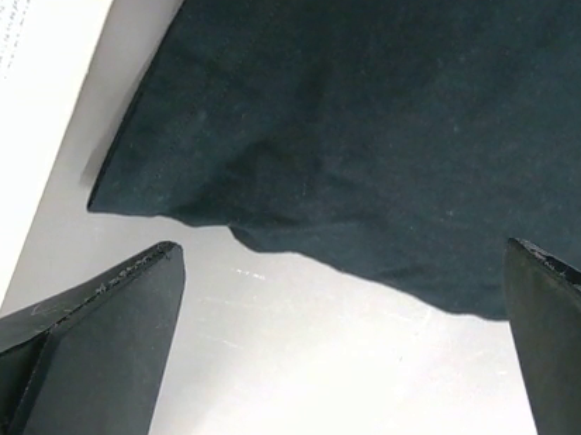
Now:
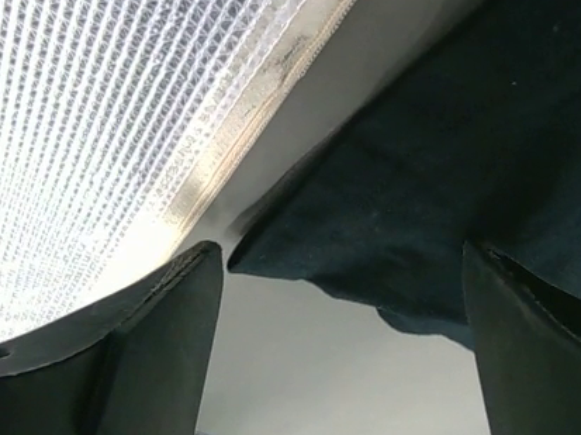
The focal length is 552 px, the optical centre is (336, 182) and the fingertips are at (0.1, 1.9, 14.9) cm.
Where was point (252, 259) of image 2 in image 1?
[108, 190]
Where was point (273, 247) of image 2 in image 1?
[124, 170]
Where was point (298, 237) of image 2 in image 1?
[144, 154]
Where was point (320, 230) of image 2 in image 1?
[160, 142]
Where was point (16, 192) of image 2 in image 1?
out of view
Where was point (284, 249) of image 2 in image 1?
[134, 170]
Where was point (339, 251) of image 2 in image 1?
[182, 164]
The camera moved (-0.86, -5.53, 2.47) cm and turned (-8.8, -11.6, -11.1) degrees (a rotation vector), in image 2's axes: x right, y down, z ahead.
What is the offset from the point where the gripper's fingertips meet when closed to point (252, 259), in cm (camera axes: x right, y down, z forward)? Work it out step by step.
Same point in image 1: (108, 190)
Lens distortion: small
Corrected for the turn = (108, 190) rotated by (8.8, 11.6, 11.1) degrees = (238, 75)
Shift in y = 75 - 259 = -184 px
Pixels from centre = 75 - 182 = -107 px
Depth = (focal length × move down - pixels from centre × move ahead) / shift = (552 × (-5.53) - (-107) × 2.47) / (-184) = (-3052.56 - (-264.29)) / (-184) = -2788.27 / (-184) = 15.2 cm
Right of the camera = (x - centre x) × depth / focal length = (252 - 336) × 15.2 / 552 = -2.3 cm
Down from the camera = (y - centre y) × depth / focal length = (259 - 182) × 15.2 / 552 = 2.1 cm
From the fingertips = (right, down, depth) - fingertips = (-2.3, 2.1, 15.2) - (0.1, 1.9, 14.9) = (-2.4, 0.2, 0.3) cm
Would the fingertips close on that exact spot? maybe
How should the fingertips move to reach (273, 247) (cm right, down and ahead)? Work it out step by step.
Same point in image 1: (124, 170)
Lens distortion: small
Corrected for the turn = (124, 170) rotated by (8.8, 11.6, 11.1) degrees = (255, 58)
Shift in y = 58 - 247 = -189 px
Pixels from centre = 58 - 182 = -124 px
Depth = (focal length × move down - pixels from centre × move ahead) / shift = (552 × (-5.53) - (-124) × 2.47) / (-189) = (-3052.56 - (-306.28)) / (-189) = -2746.28 / (-189) = 14.5 cm
Right of the camera = (x - centre x) × depth / focal length = (273 - 336) × 14.5 / 552 = -1.7 cm
Down from the camera = (y - centre y) × depth / focal length = (247 - 182) × 14.5 / 552 = 1.7 cm
From the fingertips = (right, down, depth) - fingertips = (-1.7, 1.7, 14.5) - (0.1, 1.9, 14.9) = (-1.8, -0.2, -0.4) cm
Would the fingertips close on that exact spot? yes
